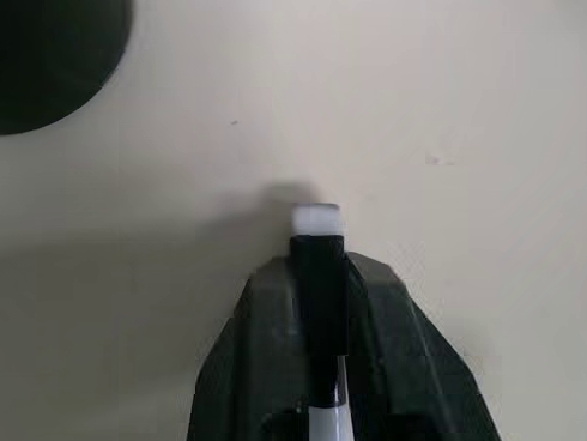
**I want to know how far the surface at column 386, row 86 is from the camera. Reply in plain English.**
Roughly 0.120 m from the viewpoint.

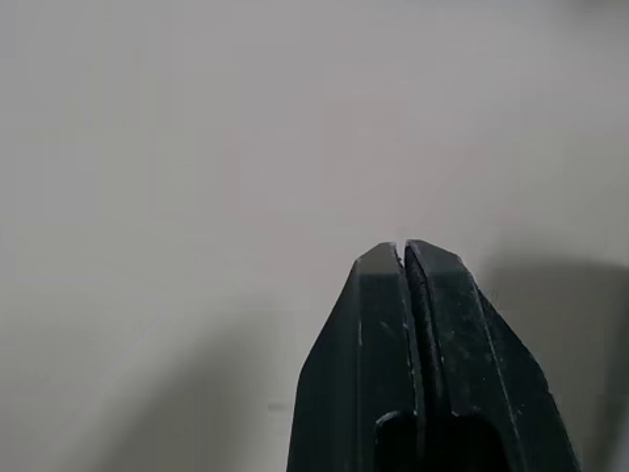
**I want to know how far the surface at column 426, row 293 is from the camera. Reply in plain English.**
Roughly 0.074 m from the viewpoint.

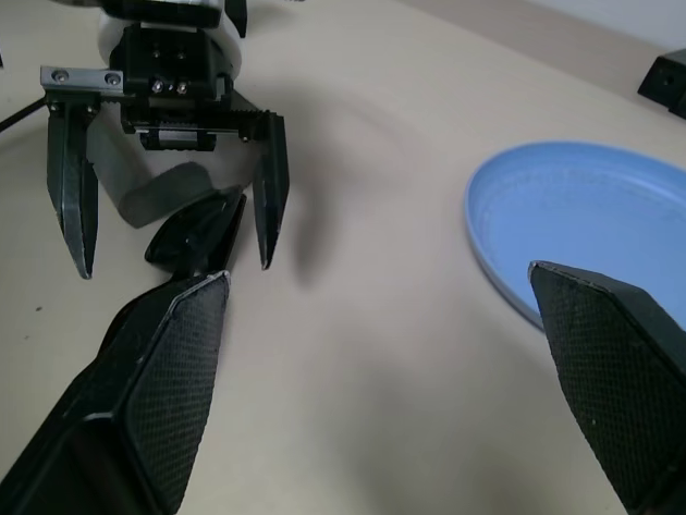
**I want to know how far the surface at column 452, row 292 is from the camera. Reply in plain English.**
Roughly 0.240 m from the viewpoint.

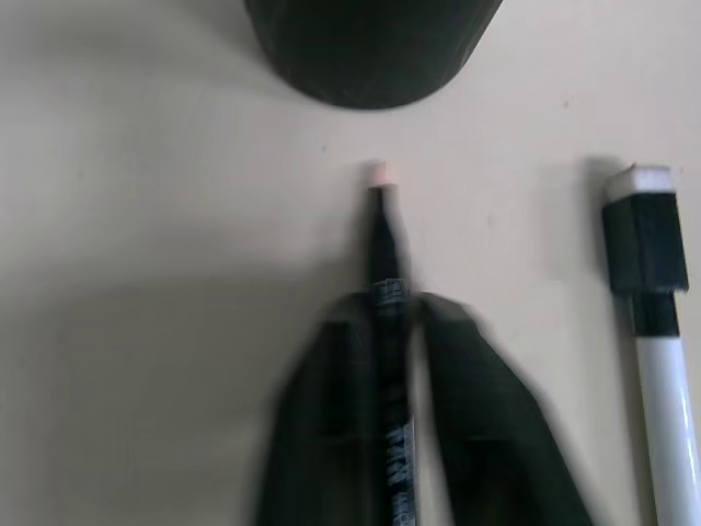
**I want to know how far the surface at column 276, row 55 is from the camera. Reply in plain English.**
Roughly 0.107 m from the viewpoint.

